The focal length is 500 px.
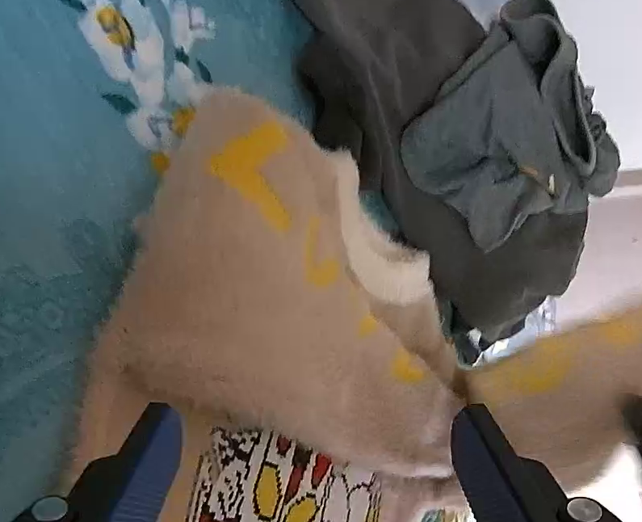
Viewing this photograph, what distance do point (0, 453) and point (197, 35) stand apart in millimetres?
236

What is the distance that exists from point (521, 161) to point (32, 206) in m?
0.37

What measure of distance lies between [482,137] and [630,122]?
1508 mm

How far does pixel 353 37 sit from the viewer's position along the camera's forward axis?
0.33 metres

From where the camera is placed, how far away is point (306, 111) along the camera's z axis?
0.34m

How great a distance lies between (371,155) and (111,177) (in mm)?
211

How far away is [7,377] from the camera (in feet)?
0.48

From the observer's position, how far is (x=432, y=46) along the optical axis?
1.228 ft

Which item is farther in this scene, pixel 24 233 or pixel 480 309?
pixel 480 309

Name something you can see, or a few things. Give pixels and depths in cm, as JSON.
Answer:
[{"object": "dark grey garment", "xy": [351, 33], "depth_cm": 33.4}]

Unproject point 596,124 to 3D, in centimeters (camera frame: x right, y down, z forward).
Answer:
(25.8, -13.0, 40.1)

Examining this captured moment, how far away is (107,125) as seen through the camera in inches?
7.94

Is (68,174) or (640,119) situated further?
(640,119)

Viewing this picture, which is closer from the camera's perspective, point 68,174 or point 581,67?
point 68,174

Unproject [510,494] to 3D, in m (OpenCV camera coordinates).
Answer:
(0.037, 0.045, 0.084)

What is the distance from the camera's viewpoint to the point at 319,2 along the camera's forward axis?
1.043 ft

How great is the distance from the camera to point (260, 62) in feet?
1.00

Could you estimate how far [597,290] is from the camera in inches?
96.78
